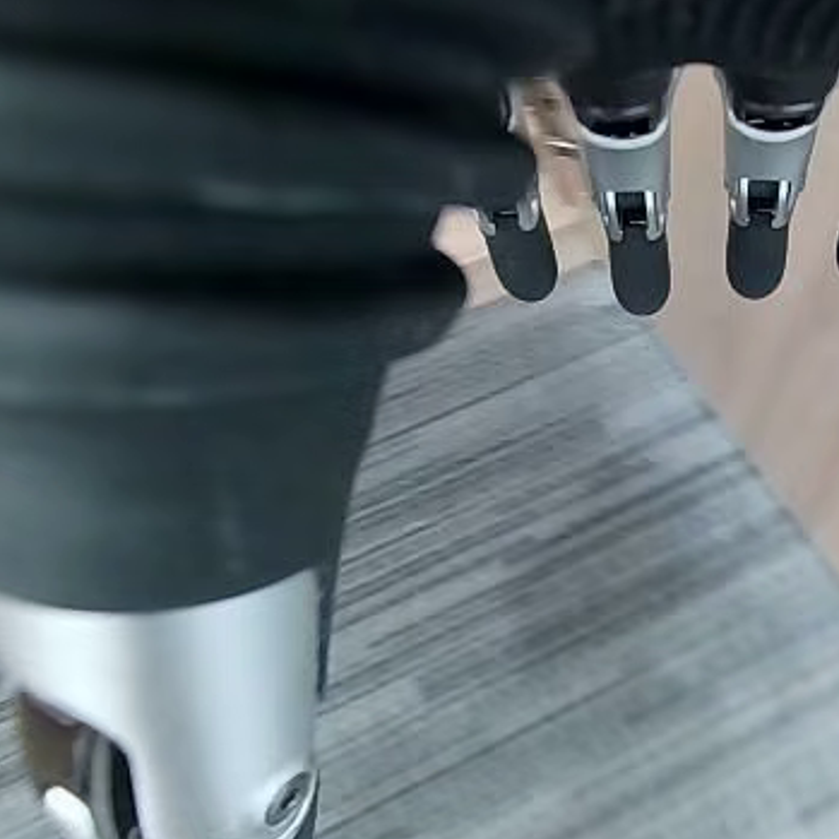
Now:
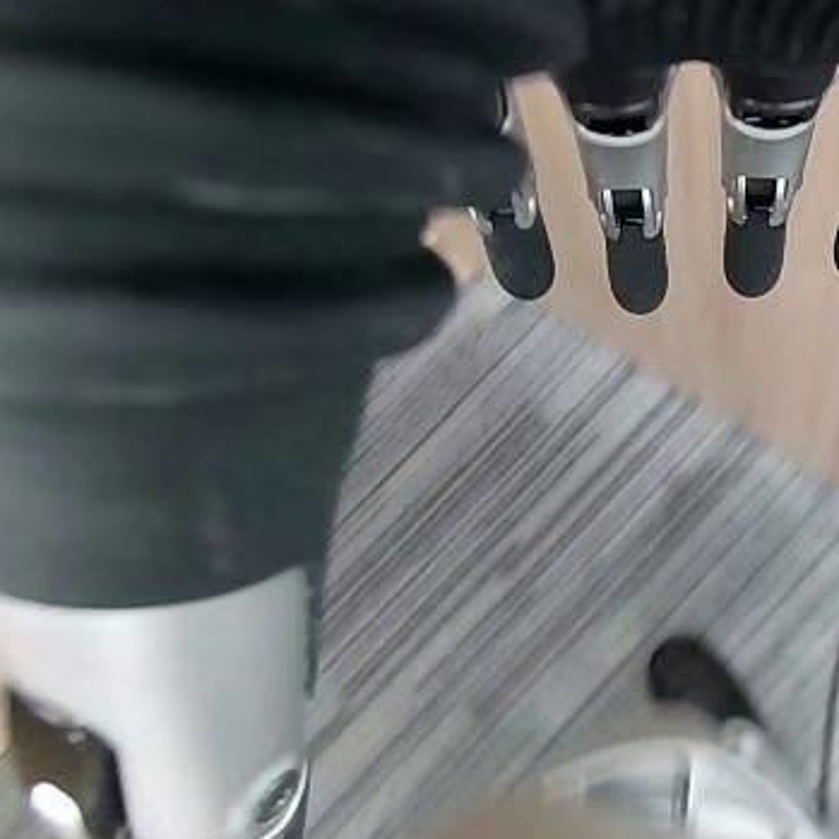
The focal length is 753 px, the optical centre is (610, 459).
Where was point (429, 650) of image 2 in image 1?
[403, 610]
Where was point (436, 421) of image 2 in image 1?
[494, 387]
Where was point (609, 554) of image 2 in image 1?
[616, 584]
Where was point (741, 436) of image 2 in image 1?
[786, 520]
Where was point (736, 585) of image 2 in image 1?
[728, 663]
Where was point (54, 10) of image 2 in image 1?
on the gripper
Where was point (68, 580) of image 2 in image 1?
on the gripper
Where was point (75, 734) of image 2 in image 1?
on the gripper
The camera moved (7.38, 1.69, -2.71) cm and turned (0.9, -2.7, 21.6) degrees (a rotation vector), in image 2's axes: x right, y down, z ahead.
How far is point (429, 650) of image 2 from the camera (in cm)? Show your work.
Same point in image 1: (403, 610)
Lens distortion: small
Corrected for the turn = (403, 610) rotated by (-0.9, 2.7, -21.6) degrees = (511, 679)
Parallax in x = 511 − 429 = 82 px
Pixels from centre = 511 − 610 = -99 px
Depth = (focal length × move right − pixels from centre × move ahead) ÷ parallax = (753 × 7.38 − (-99) × (-2.71)) ÷ 82 = (5557.14 − 268.29) ÷ 82 = 5288.85 ÷ 82 = 64.5 cm
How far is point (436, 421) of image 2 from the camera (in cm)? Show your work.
Same point in image 1: (494, 387)
Lens distortion: small
Corrected for the turn = (494, 387) rotated by (-0.9, 2.7, -21.6) degrees = (513, 440)
Parallax in x = 513 − 436 = 77 px
Pixels from centre = 513 − 610 = -97 px
Depth = (focal length × move right − pixels from centre × move ahead) ÷ parallax = (753 × 7.38 − (-97) × (-2.71)) ÷ 77 = (5557.14 − 262.87) ÷ 77 = 5294.27 ÷ 77 = 68.8 cm
